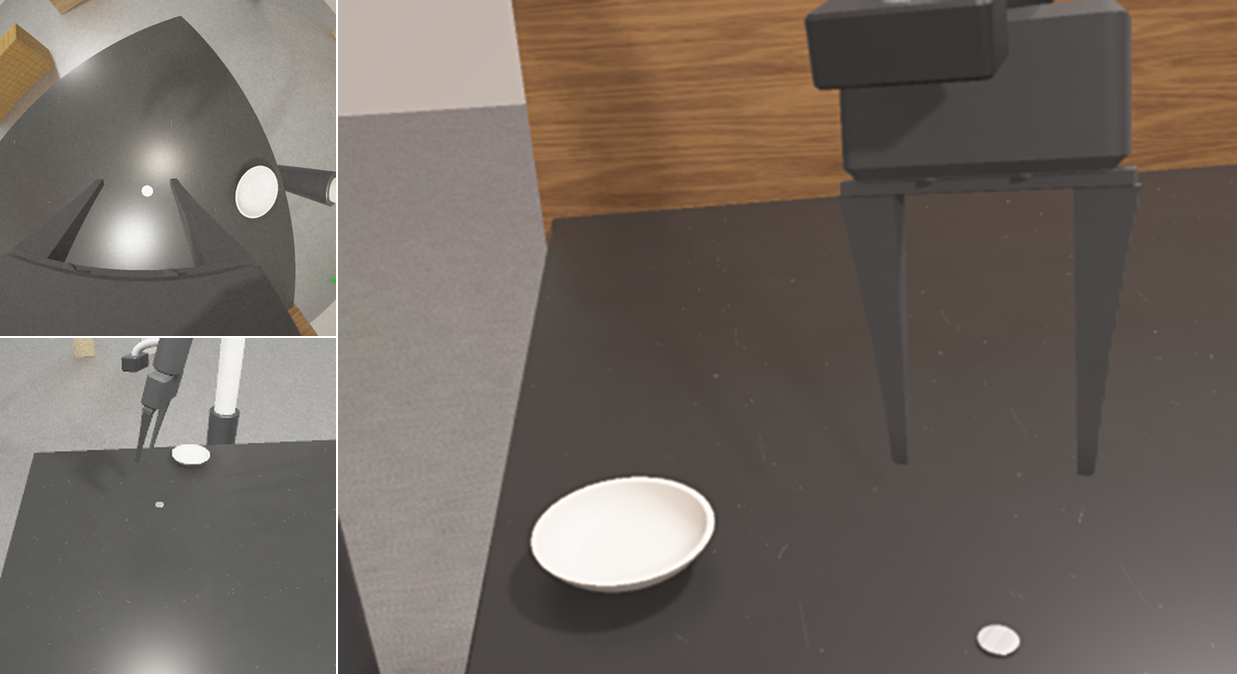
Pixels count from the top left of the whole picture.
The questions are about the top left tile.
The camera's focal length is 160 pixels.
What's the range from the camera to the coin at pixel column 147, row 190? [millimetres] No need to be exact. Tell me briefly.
Depth: 266 millimetres.
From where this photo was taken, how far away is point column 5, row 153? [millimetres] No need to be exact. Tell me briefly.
Approximately 255 millimetres.
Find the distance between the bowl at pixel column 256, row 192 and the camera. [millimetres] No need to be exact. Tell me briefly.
269 millimetres, roughly.
